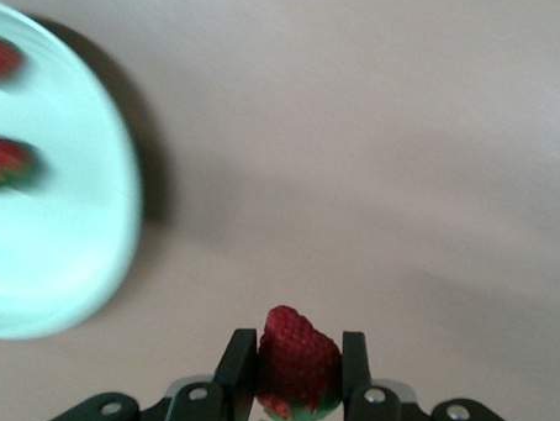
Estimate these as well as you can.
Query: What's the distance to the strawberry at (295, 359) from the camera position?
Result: Around 149 mm.
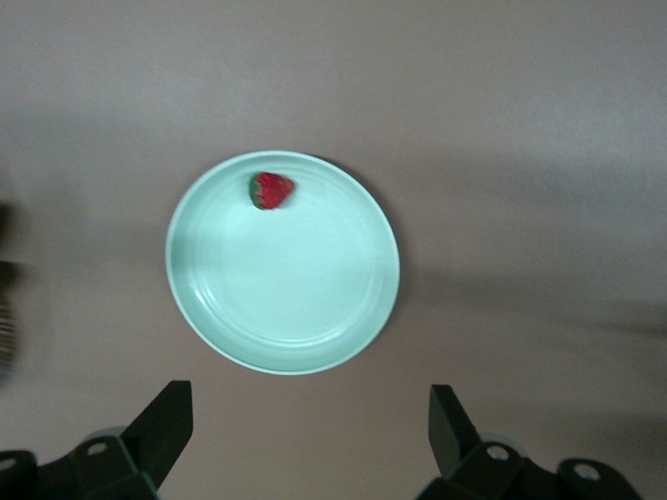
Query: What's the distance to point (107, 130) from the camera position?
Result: Around 346 mm.
